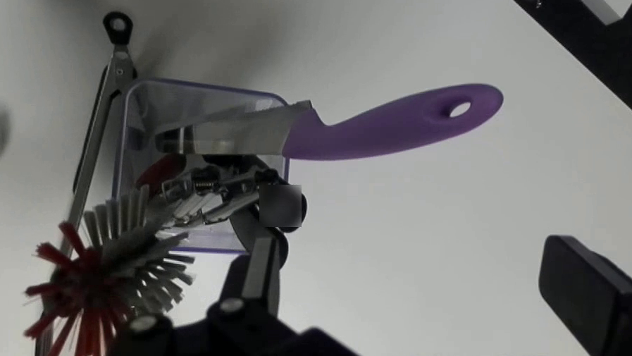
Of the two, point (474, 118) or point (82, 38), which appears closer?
point (474, 118)

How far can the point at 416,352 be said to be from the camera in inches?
20.12

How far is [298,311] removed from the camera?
48.1 cm

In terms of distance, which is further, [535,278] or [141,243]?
[535,278]

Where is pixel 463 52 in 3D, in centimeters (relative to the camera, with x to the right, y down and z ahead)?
(16.6, -14.1, 55.0)

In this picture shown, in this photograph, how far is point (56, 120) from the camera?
43.5cm

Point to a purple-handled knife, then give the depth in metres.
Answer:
[394, 123], 0.242 metres

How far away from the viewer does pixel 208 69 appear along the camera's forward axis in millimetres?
474

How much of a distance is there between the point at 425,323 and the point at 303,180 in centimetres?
20.6

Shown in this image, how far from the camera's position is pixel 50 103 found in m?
0.434

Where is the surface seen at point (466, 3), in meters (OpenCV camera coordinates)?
(0.170, -0.197, 0.555)

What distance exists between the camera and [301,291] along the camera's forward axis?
48.4cm

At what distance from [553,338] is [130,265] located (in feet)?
1.675

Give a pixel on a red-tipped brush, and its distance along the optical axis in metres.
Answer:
[92,292], 0.214 metres

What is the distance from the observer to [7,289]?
41.6 centimetres

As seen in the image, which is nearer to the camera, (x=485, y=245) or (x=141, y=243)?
(x=141, y=243)

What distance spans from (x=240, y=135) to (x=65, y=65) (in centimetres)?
20.9

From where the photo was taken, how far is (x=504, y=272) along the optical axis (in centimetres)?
54.4

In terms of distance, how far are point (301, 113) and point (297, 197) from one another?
0.061m

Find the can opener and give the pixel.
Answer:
[203,192]
